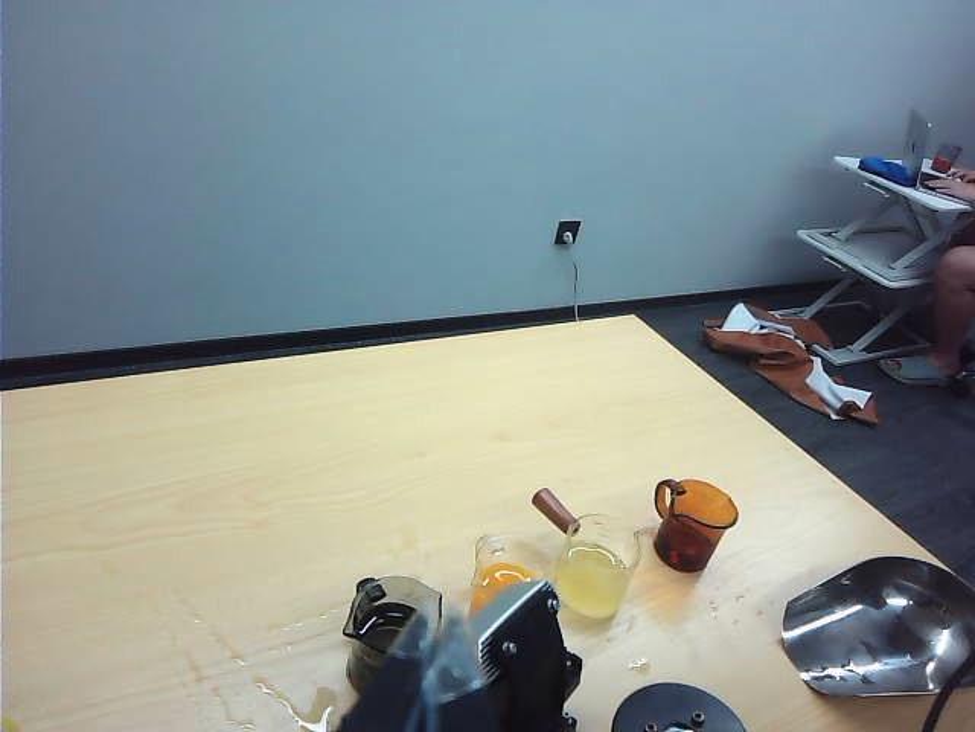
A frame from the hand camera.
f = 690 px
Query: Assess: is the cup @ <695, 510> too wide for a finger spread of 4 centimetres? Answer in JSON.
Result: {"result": true}
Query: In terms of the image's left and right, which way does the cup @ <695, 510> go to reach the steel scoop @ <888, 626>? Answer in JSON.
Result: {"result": "right"}
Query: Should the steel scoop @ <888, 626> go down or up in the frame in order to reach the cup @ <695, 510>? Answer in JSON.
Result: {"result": "up"}
